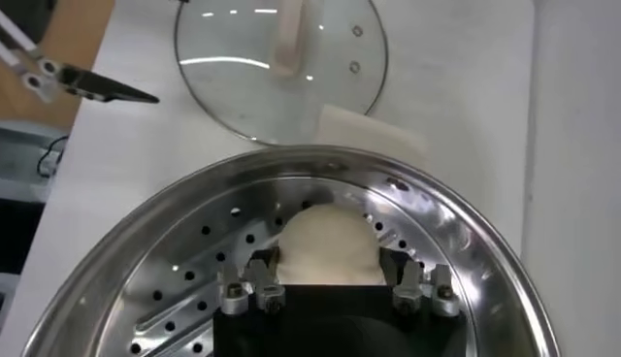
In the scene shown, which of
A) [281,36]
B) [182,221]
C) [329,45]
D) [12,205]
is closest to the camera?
[182,221]

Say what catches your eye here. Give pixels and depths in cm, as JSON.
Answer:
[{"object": "bun", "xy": [328, 244], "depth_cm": 22.0}]

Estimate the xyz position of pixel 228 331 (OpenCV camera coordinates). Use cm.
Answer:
(-3.5, 6.3, 13.1)

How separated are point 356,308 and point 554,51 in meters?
0.519

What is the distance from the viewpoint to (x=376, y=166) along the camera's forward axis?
0.822 ft

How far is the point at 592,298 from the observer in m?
0.345

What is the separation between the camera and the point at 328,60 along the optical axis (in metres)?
0.429

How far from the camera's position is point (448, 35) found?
47.0 centimetres

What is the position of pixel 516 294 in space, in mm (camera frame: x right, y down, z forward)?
(123, 69, 191)

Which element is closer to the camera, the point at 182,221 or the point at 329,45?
the point at 182,221

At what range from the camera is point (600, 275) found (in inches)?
13.45

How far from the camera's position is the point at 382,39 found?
44.2 centimetres

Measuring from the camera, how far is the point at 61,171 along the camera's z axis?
0.365m

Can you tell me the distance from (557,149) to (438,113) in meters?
0.163

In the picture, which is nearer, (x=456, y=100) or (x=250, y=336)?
(x=250, y=336)

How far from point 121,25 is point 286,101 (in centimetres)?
22.9

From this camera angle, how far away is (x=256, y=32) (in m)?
0.422

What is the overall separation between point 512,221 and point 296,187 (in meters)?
0.346
